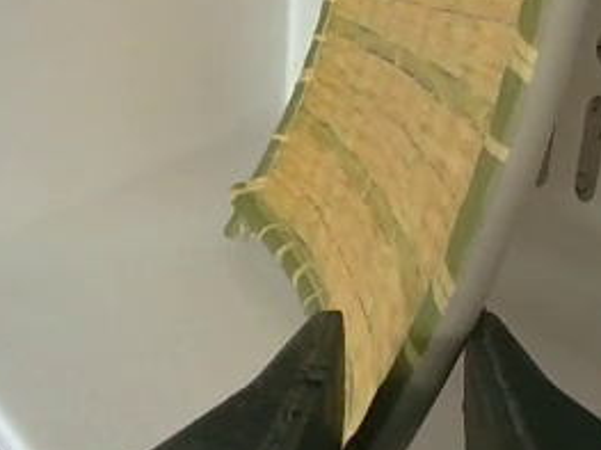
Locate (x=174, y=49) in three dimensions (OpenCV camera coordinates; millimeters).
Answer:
(-44, -63, 329)

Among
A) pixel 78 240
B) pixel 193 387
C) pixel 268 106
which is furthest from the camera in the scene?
pixel 268 106

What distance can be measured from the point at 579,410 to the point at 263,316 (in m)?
0.190

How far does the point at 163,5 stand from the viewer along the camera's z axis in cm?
32.3

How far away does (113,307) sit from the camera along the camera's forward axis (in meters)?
0.291

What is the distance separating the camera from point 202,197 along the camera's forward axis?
0.339 meters

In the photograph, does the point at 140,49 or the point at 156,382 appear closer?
the point at 156,382

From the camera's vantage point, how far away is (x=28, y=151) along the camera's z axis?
12.31 inches

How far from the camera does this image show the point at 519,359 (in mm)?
114

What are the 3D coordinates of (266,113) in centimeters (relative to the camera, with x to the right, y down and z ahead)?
(-1.3, -4.3, 35.3)

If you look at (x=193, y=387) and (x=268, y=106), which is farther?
(x=268, y=106)

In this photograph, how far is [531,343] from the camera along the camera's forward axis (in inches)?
10.26

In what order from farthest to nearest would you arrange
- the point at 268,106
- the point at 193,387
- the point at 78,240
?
1. the point at 268,106
2. the point at 78,240
3. the point at 193,387

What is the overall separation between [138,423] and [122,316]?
0.172 feet

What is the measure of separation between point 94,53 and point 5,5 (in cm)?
3.1

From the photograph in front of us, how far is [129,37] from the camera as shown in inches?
12.57

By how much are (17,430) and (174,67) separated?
5.69 inches

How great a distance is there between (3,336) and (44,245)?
1.78 inches

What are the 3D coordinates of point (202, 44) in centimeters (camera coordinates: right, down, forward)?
(-3.5, -6.6, 33.4)

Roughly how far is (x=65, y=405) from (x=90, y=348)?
27 mm

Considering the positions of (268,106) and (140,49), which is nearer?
(140,49)

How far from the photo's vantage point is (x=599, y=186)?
0.244 metres

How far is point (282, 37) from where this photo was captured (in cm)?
35.3
